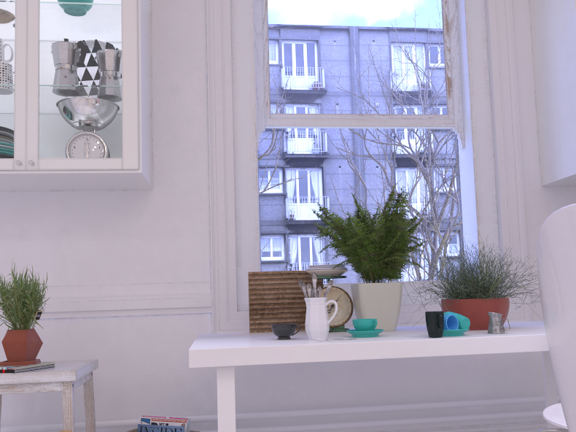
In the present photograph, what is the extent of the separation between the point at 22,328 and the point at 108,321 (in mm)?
532

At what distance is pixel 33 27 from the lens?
97.2 inches

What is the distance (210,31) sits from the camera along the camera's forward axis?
9.65 ft

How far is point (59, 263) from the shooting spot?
2.76 meters

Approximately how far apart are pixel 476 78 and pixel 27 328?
2250mm

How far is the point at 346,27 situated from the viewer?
10.4 feet

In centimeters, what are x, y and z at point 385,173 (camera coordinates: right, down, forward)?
(74, -32, 488)

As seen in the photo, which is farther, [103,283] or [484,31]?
[484,31]

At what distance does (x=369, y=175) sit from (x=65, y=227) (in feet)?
13.3

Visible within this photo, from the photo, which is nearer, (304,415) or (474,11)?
(304,415)

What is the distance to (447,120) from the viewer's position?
3.16 metres

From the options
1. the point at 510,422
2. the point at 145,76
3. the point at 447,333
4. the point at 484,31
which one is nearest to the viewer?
the point at 447,333

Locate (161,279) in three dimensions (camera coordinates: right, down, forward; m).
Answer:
(-0.54, 0.27, 2.79)

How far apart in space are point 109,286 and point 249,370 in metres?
0.70

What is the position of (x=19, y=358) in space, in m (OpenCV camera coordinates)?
(-0.91, 0.48, 2.21)

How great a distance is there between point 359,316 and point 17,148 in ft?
4.56

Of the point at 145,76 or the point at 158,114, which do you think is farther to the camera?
the point at 158,114

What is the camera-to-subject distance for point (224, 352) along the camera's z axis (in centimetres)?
179

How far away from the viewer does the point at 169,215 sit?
2829 millimetres

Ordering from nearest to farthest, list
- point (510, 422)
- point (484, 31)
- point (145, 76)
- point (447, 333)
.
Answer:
point (447, 333) < point (145, 76) < point (510, 422) < point (484, 31)

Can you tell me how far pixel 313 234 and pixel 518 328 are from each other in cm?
412

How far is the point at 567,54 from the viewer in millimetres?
2793

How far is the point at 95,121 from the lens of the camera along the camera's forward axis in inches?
96.5
